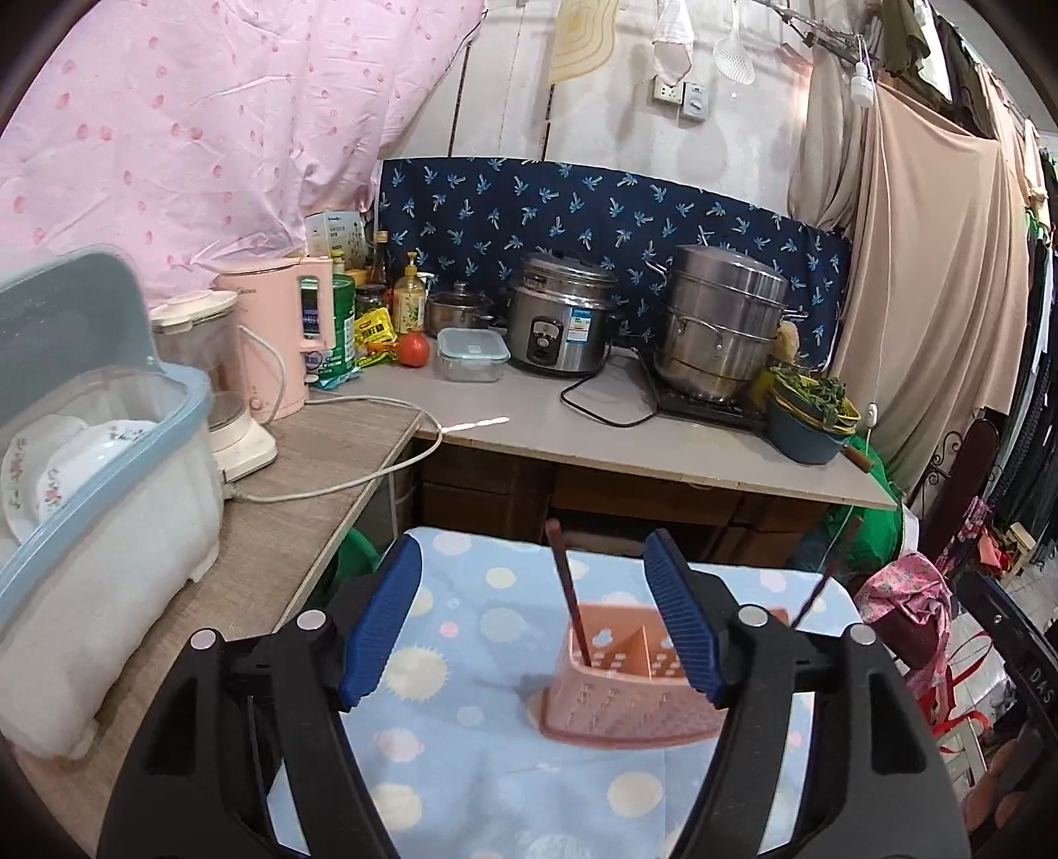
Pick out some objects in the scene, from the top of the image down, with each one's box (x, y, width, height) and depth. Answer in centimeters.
stainless steel steamer pot: [648, 246, 140, 155]; 74.4 cm
yellow soap bottle: [393, 251, 34, 83]; 95.5 cm
silver rice cooker: [506, 253, 110, 124]; 84.7 cm
pink electric kettle: [214, 257, 121, 163]; 51.2 cm
white blender: [149, 291, 127, 191]; 35.4 cm
clear plastic container: [437, 328, 73, 54]; 81.0 cm
red tomato: [395, 332, 35, 35]; 85.5 cm
pink plastic basket: [540, 603, 185, 146]; 22.9 cm

